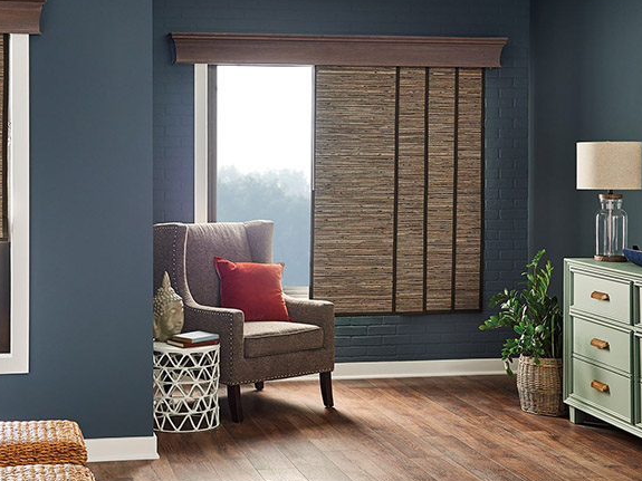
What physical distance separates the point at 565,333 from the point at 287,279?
192 centimetres

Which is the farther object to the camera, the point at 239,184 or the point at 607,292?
the point at 239,184

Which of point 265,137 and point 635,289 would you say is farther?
point 265,137

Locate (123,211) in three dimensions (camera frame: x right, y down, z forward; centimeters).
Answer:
(-93, -14, 463)

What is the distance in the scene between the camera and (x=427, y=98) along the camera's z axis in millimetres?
6535

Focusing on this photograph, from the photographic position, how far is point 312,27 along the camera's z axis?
636 cm

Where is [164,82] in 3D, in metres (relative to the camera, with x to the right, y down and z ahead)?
(-0.97, -0.99, 6.12)

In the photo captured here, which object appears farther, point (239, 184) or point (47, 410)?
point (239, 184)

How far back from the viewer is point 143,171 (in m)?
4.64

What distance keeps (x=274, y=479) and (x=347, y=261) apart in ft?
7.62

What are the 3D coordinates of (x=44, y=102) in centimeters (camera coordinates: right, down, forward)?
(-127, -64, 448)

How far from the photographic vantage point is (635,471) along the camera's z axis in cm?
460

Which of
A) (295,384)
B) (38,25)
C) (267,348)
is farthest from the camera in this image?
(295,384)

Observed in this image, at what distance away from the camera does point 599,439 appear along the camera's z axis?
5165 mm

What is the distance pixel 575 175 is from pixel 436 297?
3.92ft

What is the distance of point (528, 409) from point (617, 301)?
41.3 inches

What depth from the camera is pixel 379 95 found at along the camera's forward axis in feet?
21.1

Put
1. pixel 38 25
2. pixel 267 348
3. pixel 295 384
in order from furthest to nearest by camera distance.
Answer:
pixel 295 384, pixel 267 348, pixel 38 25

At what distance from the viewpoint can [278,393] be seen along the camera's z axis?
614 centimetres

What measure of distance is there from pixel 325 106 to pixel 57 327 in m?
2.53

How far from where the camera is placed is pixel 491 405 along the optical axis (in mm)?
5908

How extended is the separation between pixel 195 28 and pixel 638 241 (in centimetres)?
291

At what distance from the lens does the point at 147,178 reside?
4.64 m
